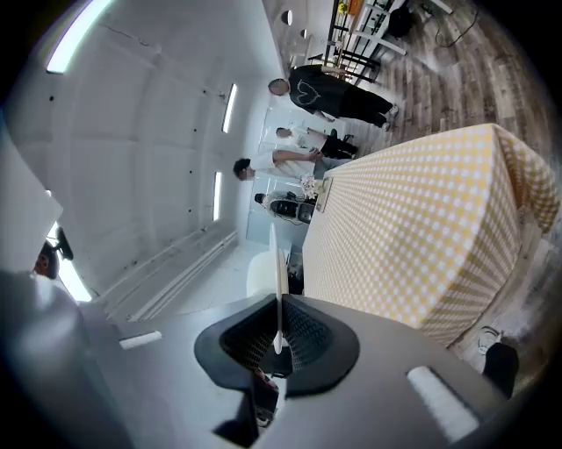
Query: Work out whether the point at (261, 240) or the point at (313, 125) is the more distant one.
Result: the point at (261, 240)
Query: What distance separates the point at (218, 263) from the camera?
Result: around 11.1 feet
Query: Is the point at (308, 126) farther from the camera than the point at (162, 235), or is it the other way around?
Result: the point at (308, 126)
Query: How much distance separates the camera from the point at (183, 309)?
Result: around 6.5 feet
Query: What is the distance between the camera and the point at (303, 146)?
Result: around 7.6 feet
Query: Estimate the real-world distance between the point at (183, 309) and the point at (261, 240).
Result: around 9.8 feet
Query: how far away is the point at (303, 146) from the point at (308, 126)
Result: around 5.3 feet
